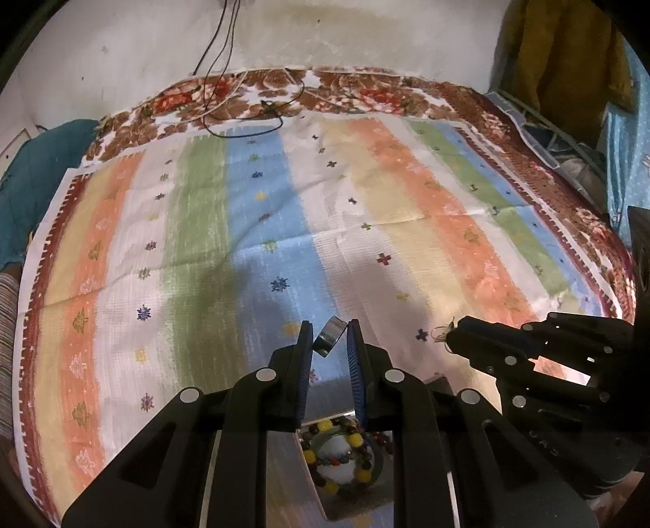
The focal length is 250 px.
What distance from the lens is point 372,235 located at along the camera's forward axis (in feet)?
1.171

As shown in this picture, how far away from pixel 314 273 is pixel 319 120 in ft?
1.475

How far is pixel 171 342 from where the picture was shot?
237 millimetres

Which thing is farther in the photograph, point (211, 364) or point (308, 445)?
point (211, 364)

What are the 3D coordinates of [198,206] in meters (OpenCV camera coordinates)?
(-0.213, -0.100, 0.360)

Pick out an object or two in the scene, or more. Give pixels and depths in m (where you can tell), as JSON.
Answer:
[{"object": "brown floral sheet", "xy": [365, 94], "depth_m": 0.667}, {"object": "silver ring", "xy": [329, 336]}, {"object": "shiny metal tray", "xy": [357, 503]}]

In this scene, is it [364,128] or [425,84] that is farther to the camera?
[425,84]

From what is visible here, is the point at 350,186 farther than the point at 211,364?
Yes

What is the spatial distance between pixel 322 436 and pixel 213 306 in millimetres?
189

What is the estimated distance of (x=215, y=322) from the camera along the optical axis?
263 mm

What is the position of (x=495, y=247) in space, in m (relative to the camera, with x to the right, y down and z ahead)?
(0.306, -0.037, 0.385)

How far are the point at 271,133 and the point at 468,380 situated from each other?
1.961 feet

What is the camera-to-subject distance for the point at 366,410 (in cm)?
6.7

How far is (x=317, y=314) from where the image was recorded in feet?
0.934

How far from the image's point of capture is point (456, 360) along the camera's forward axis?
0.261 metres

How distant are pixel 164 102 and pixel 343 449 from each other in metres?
0.971

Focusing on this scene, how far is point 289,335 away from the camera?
0.878 feet

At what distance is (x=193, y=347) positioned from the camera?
0.786 ft
